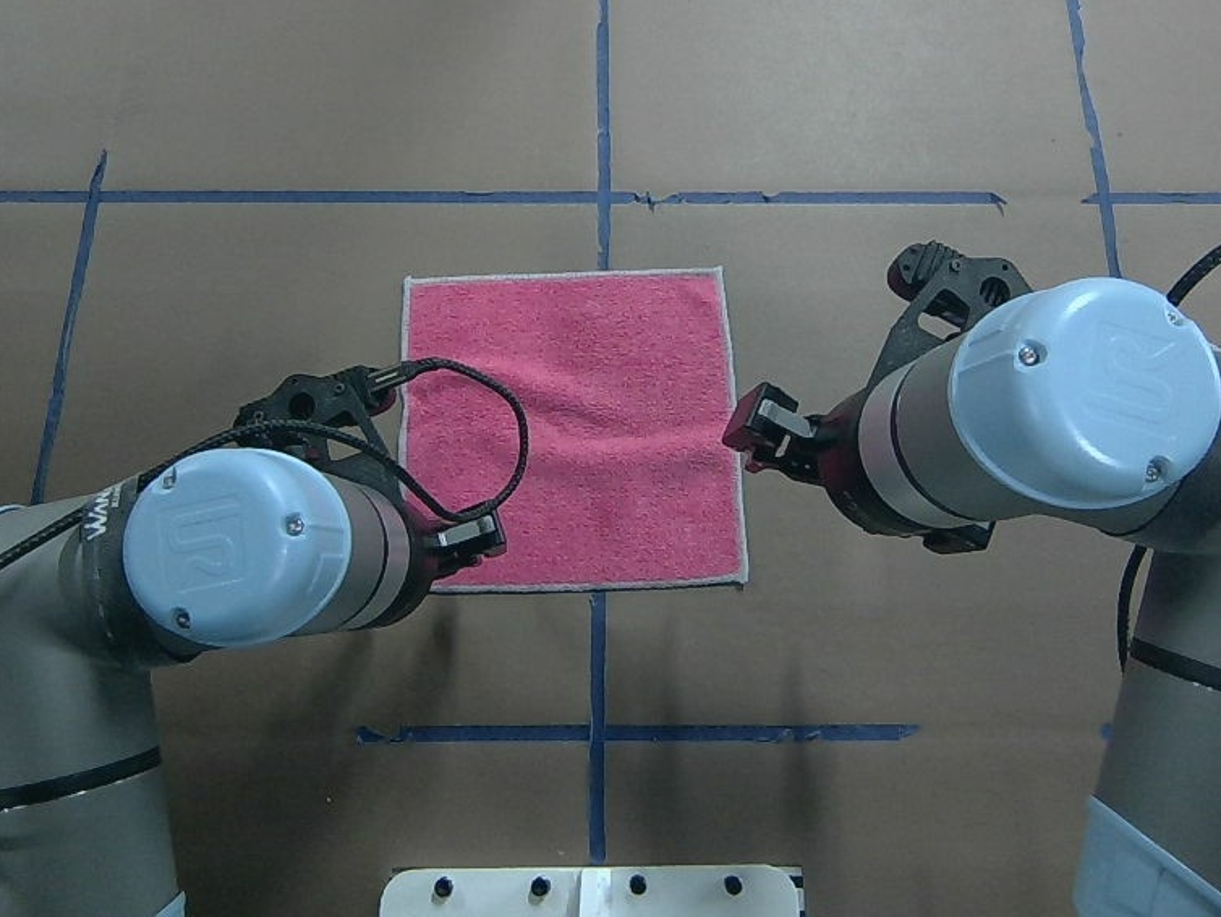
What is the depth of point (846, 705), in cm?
76.4
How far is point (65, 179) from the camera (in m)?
0.897
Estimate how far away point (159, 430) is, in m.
0.828
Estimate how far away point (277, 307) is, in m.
0.862
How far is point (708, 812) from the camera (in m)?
0.739
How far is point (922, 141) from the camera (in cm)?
92.3
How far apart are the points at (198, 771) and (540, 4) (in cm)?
64.6
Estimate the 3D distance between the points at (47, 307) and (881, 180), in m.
0.652
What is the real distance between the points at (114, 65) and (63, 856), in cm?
68.2
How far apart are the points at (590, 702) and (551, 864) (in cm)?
10.2
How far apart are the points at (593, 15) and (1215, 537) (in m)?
0.695
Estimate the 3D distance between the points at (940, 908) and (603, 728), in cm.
24.1
